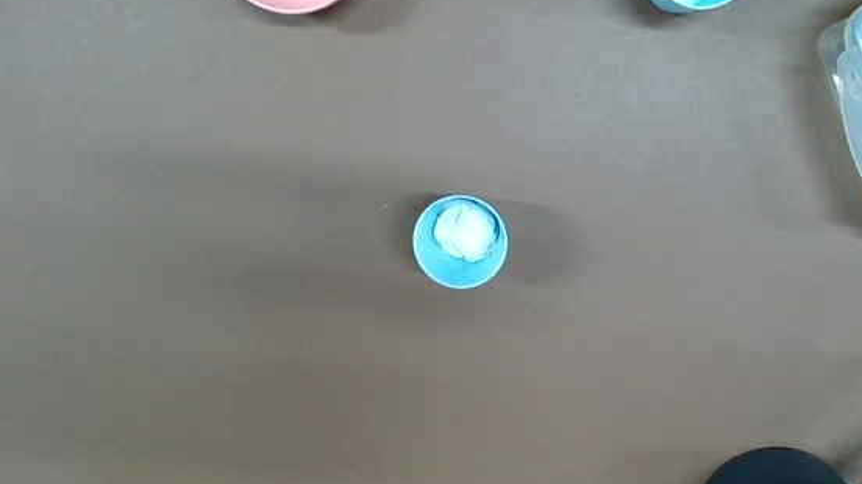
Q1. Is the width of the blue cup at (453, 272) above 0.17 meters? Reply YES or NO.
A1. NO

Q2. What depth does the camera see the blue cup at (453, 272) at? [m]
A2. around 0.525 meters

